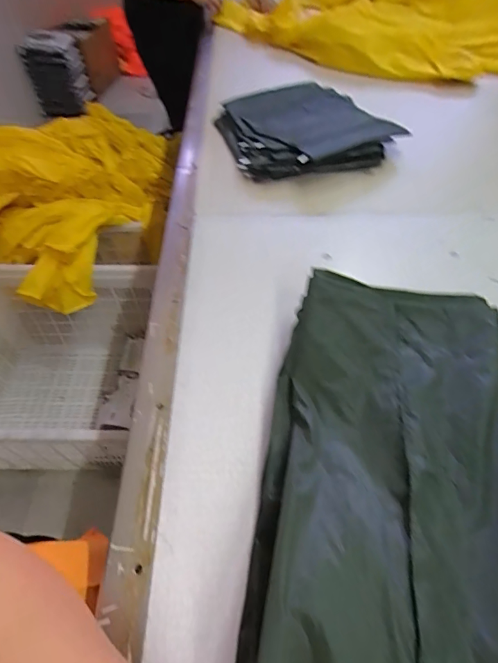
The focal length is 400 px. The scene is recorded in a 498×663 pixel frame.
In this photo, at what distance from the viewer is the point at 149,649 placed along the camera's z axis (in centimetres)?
36.5

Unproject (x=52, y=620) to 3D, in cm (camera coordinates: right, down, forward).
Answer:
(-12.8, 18.8, 26.2)

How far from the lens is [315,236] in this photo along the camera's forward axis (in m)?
0.717

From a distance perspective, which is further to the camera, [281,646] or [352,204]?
[352,204]

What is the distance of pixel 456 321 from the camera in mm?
525

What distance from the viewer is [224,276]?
0.652 meters

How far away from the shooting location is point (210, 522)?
0.429 metres

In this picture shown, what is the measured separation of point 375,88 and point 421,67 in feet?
0.451

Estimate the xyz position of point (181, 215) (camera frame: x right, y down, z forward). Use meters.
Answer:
(-0.127, -0.220, 0.759)

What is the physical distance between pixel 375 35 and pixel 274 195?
73.2cm

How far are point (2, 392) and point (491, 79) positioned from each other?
5.873 ft

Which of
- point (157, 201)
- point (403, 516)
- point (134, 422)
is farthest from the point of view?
point (157, 201)

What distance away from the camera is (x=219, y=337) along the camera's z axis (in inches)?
23.22

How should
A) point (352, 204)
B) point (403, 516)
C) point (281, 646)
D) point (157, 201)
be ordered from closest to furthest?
point (281, 646), point (403, 516), point (352, 204), point (157, 201)

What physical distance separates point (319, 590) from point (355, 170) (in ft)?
2.598

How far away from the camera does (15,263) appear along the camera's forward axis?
1.298 metres

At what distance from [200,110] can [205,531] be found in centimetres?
98.5

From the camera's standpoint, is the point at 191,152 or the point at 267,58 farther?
the point at 267,58

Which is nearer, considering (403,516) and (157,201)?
(403,516)

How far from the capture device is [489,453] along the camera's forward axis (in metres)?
0.412

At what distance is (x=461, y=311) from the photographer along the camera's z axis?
53.2 centimetres

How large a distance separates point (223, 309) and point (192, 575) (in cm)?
35.2

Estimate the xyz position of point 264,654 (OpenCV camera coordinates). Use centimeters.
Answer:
(1.1, 23.0, 28.5)
